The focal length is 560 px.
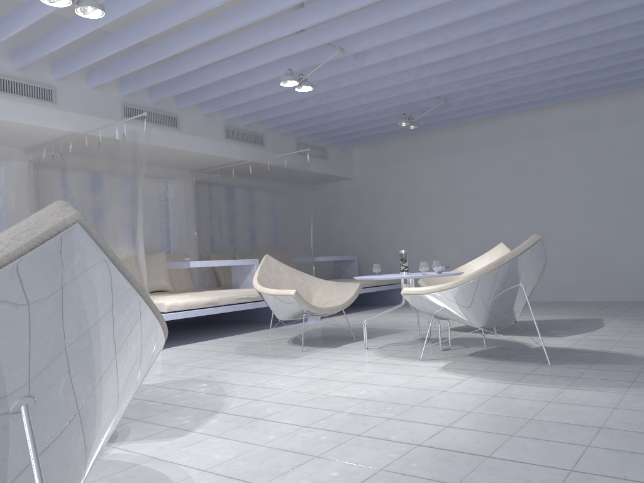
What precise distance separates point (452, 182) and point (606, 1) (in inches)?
155

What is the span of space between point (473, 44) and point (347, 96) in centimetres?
161

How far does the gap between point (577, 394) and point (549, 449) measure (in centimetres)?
80

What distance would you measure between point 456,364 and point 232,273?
13.4 feet

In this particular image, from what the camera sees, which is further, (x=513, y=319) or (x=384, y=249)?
(x=384, y=249)

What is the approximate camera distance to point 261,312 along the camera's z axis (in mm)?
6754

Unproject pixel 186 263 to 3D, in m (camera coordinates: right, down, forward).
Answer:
(-1.45, 0.23, 5.97)

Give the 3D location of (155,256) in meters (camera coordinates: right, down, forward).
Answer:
(-2.07, 0.19, 6.92)

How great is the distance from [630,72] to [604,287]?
2.56 metres

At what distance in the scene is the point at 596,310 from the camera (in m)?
5.86

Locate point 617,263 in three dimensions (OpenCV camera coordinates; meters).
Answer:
(3.62, 0.27, 6.82)

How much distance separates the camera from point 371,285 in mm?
7345

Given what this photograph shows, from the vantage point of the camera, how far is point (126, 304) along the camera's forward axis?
2.98 ft

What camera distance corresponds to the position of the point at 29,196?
5674mm

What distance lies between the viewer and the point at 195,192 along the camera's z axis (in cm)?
756

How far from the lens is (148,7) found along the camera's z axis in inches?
201

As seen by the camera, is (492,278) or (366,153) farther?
(366,153)

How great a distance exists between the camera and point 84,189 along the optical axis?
5128mm

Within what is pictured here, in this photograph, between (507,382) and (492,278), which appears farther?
(492,278)

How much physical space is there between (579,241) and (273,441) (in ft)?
20.1

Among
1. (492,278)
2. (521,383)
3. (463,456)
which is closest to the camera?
(463,456)

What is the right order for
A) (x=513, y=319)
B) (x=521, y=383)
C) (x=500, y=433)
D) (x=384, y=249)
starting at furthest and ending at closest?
1. (x=384, y=249)
2. (x=513, y=319)
3. (x=521, y=383)
4. (x=500, y=433)

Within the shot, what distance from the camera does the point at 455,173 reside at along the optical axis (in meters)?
8.06
